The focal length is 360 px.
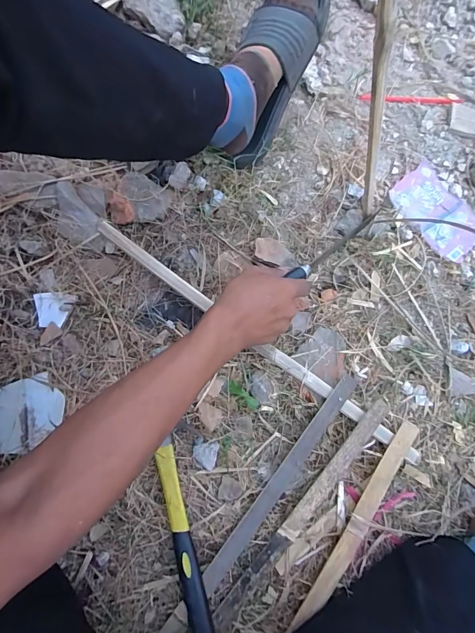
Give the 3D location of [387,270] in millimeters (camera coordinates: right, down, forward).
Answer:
(225, -70, 537)

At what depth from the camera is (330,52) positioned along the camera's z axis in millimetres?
646

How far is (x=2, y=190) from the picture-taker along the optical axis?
520 mm

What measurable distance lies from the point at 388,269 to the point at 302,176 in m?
0.205

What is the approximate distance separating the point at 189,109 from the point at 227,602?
548 mm

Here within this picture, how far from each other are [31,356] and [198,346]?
268 mm

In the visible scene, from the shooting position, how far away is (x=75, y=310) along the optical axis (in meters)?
0.500

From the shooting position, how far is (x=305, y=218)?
0.560m

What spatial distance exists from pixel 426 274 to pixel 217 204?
0.338 meters

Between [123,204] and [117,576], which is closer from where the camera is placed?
[117,576]

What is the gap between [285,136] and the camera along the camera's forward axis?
1.933 ft

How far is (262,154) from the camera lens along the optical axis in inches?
19.73

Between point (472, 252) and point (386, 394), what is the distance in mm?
284

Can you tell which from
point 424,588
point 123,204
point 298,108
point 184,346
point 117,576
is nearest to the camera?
point 184,346

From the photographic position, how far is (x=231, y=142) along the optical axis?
1.701 feet

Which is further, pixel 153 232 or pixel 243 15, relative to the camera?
pixel 243 15

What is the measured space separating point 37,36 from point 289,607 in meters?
0.584

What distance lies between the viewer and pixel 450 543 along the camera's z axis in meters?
0.395

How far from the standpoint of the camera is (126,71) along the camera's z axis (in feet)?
1.046

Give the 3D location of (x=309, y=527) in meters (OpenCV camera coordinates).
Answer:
(0.085, 0.250, 0.425)

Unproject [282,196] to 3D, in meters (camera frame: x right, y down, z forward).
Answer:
(0.070, -0.190, 0.565)

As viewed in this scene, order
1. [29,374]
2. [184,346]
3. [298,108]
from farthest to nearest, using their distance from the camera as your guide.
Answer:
1. [298,108]
2. [29,374]
3. [184,346]

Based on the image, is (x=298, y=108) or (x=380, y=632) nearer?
(x=380, y=632)
